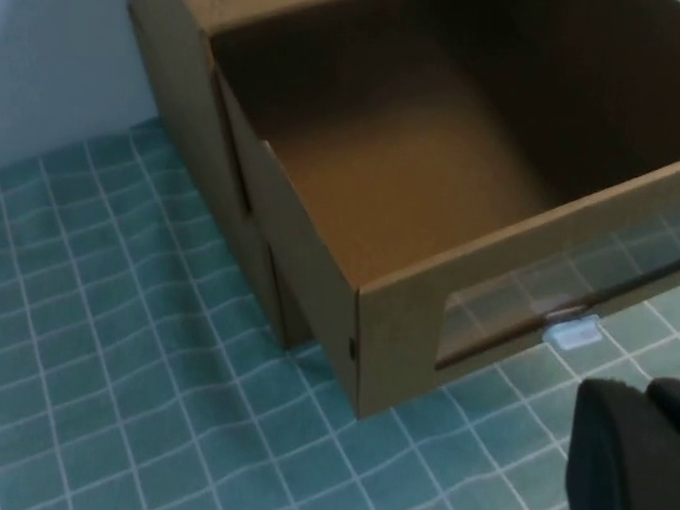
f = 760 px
Prompt: Let me know how far beyond the point at column 596, row 30 the point at column 168, row 151 sits along the viewing direction. Tell me briefly.
Response: Looks like 249 millimetres.

Prompt: What is the distance between the camera and the drawer @ column 398, row 343? Tell me briefly.
Response: Around 364 millimetres.

Prompt: the depth at the point at column 304, row 45? Answer in a sentence.
Response: The depth is 589 millimetres.

Prompt: distance from camera to the point at column 328, row 354? Answer in a sentence.
Response: The camera is 431 millimetres from the point at column 328, row 354.

Prompt: The point at column 600, row 198: less than 770 millimetres from camera? (yes/no)
Response: yes

Prompt: What's the distance from my viewpoint to the point at column 363, row 416? Answer in a sentence.
Response: I'd estimate 413 millimetres.

